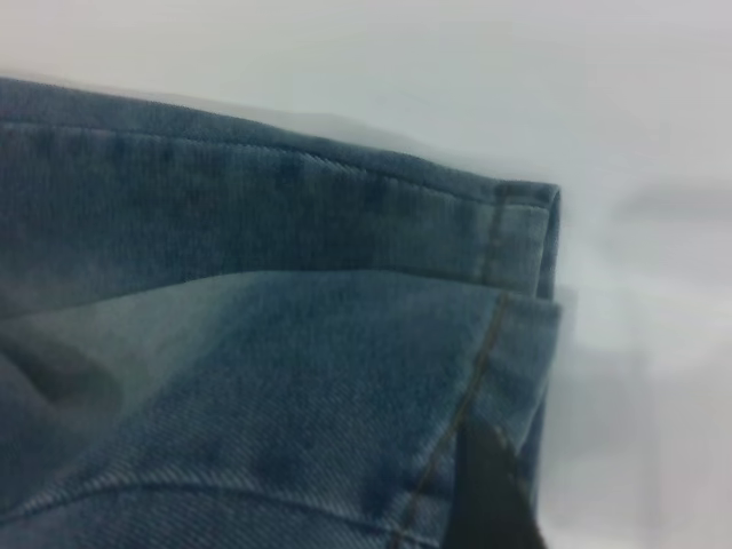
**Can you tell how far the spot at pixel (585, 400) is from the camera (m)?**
About 0.24 m.

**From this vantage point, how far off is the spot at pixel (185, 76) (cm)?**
About 28 cm.

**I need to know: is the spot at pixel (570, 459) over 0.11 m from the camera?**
Yes.

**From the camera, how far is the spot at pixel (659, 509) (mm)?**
About 234 mm.

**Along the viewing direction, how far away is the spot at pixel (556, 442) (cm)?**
About 24 cm.

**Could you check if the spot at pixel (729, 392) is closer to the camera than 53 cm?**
Yes.

